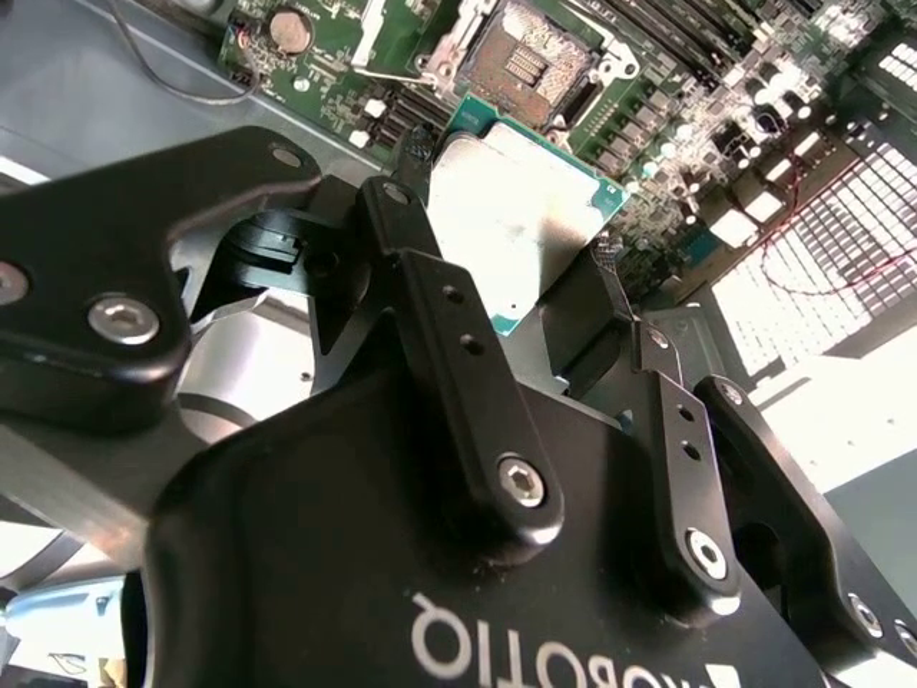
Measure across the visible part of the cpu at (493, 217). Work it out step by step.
True span ≈ 4.5 cm
Opposite edges: (429, 178), (567, 264)
Span in the image = √((567 - 429)² + (264 - 178)²) = 163 px
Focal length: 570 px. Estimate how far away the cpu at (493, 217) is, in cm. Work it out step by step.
Depth = focal length × true span / span in the image = 570 × 4.5 / 163 = 15.7 cm
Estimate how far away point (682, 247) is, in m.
0.364
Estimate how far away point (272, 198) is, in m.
0.100
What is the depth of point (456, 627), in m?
0.060
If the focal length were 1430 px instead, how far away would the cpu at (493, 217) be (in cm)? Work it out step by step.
Depth = focal length × true span / span in the image = 1430 × 4.5 / 163 = 39.5 cm
